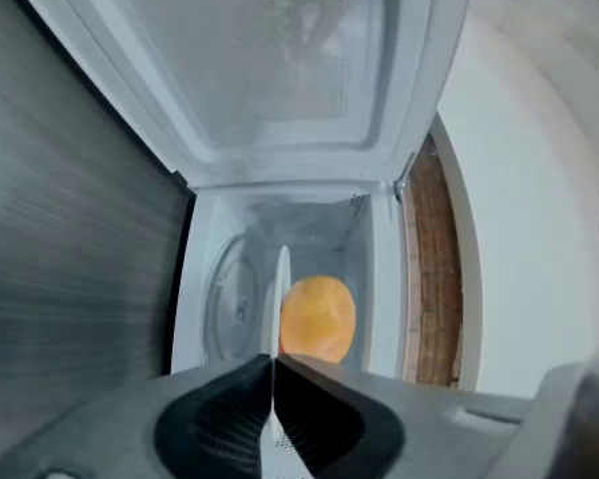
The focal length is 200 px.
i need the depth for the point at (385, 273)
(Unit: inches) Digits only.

7.3

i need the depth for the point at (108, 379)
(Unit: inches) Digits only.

4.2

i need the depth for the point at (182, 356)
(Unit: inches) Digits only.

7.0

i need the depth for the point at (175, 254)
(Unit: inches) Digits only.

8.6

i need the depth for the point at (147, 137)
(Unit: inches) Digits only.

5.8

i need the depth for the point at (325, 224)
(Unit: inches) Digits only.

12.9

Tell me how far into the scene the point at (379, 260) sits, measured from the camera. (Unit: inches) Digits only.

7.5

